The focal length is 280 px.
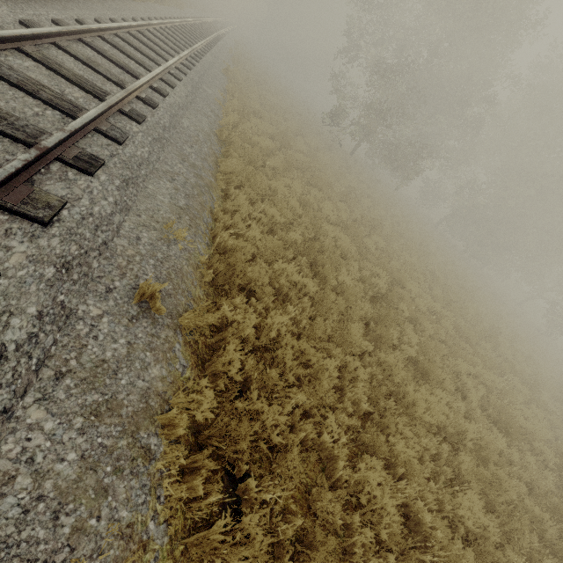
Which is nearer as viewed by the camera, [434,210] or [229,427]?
[229,427]

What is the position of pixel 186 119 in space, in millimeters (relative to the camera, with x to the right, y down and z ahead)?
(-2591, -4405, 7641)

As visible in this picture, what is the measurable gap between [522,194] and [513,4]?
13.0m

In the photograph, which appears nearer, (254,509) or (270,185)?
(254,509)

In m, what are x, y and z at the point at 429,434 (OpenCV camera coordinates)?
(2.82, 2.91, 5.36)

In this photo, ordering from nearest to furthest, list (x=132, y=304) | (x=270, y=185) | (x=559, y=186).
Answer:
(x=132, y=304), (x=270, y=185), (x=559, y=186)

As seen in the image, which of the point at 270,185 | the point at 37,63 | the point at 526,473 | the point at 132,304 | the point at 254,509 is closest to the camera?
the point at 254,509

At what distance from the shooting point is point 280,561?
2752 mm

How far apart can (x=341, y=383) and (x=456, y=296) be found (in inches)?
476

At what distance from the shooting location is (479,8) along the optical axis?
1731 cm

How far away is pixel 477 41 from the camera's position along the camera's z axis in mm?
19234

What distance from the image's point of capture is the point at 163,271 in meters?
3.66

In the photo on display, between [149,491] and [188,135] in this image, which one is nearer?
[149,491]

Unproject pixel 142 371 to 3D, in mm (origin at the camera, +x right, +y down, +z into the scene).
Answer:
(-1329, 860, 2684)

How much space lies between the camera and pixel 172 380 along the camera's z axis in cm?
294

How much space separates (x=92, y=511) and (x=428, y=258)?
1894cm

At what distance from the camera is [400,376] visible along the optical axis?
5.62 m

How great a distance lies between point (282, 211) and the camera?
7.43 m

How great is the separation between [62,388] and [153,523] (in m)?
1.27

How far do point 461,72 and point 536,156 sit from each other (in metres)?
9.73

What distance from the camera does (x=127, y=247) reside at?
3.54 metres
